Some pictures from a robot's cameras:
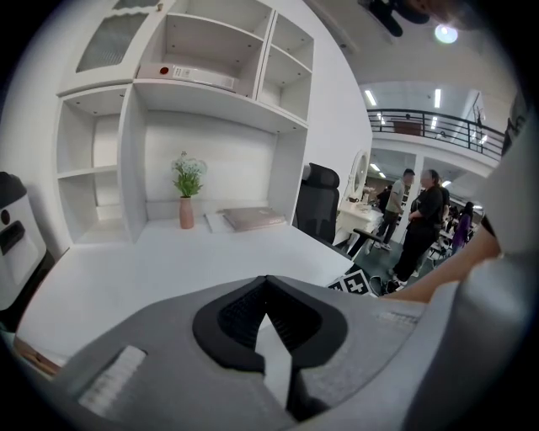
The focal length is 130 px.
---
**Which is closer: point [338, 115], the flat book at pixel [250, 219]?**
Pretty sure it's the flat book at pixel [250, 219].

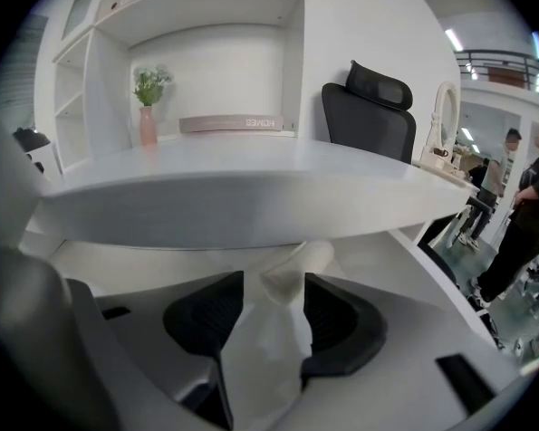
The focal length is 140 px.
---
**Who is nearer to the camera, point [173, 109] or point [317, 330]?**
Point [317, 330].

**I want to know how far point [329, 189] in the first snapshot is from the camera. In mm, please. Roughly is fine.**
Its depth is about 1032mm.

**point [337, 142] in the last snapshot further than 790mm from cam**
no

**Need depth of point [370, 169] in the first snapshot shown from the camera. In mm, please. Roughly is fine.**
The depth is 4136mm.

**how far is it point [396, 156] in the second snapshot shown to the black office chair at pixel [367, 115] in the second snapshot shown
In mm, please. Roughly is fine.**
Somewhere around 242mm.

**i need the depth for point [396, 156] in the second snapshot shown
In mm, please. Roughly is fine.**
About 466mm.

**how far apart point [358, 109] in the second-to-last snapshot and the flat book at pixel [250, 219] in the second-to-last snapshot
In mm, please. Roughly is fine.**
Roughly 1927mm in a straight line.

